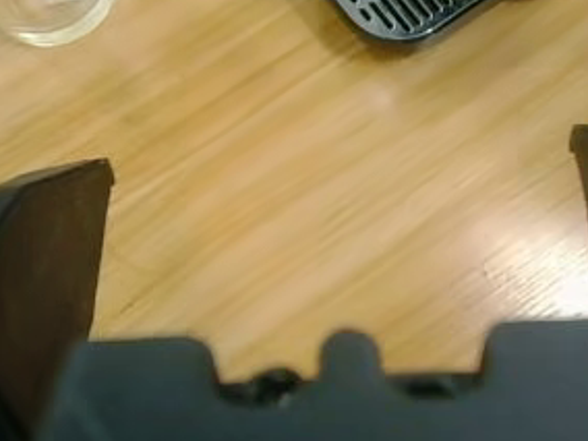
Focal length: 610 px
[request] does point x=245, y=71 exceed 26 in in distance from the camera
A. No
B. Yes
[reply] A
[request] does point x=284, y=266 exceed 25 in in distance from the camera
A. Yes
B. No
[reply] B
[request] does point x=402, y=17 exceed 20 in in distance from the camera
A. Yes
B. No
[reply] B
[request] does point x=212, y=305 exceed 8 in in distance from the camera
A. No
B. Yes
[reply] B
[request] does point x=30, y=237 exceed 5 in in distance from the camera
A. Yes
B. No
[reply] B
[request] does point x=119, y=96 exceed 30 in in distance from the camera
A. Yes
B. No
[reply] B
